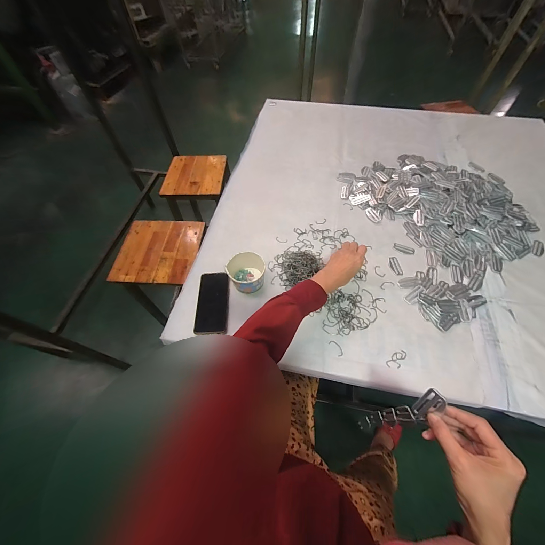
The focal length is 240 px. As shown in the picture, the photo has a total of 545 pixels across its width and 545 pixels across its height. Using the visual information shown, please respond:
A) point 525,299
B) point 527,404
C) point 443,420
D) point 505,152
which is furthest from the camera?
point 505,152

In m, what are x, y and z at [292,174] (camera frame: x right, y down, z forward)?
(0.073, -0.360, 0.891)

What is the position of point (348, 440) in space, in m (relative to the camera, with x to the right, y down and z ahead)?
(0.339, 0.749, 1.083)

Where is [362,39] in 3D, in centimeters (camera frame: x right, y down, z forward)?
(74.2, -192.5, 200.8)

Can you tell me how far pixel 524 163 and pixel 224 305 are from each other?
1161mm

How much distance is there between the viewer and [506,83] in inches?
53.34

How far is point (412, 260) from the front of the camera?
0.68m

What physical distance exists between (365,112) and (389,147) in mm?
277

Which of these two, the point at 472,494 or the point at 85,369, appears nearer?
the point at 472,494

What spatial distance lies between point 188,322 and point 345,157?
2.693 ft

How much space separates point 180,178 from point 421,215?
1014mm

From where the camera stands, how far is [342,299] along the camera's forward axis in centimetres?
61.8

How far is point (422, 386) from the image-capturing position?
19.79 inches

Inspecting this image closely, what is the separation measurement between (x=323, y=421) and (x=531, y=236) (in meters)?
1.04

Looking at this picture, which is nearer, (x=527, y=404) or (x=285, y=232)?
(x=527, y=404)

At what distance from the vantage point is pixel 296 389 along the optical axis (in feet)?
2.05

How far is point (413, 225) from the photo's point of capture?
2.439 ft

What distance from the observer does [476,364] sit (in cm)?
52.5

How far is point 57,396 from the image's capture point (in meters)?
1.06

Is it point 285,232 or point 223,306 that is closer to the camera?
point 223,306

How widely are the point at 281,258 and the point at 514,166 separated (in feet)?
3.05

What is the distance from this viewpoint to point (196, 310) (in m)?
0.60

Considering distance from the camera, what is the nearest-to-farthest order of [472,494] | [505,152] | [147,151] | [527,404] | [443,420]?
[472,494]
[443,420]
[527,404]
[505,152]
[147,151]
